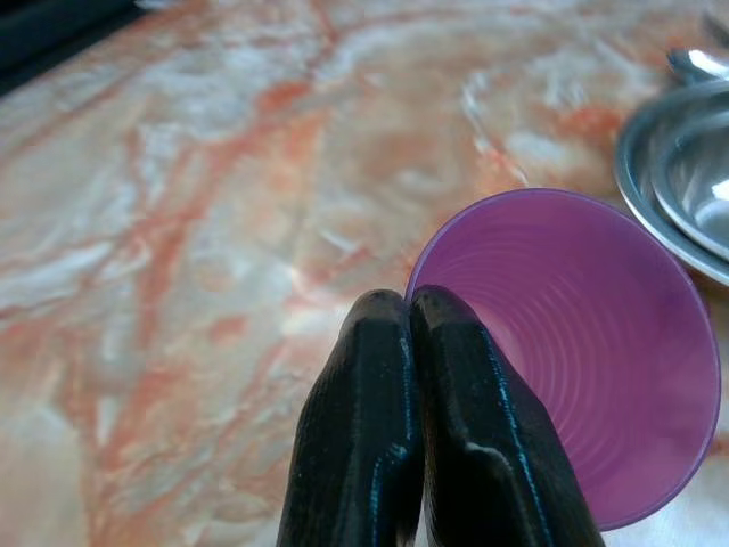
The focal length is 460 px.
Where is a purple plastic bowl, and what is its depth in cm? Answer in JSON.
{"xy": [594, 312], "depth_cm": 13.8}
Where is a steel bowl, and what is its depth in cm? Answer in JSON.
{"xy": [644, 141], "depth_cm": 24.8}
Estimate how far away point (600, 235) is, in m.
0.125
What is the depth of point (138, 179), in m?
0.400
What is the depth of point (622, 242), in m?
0.122
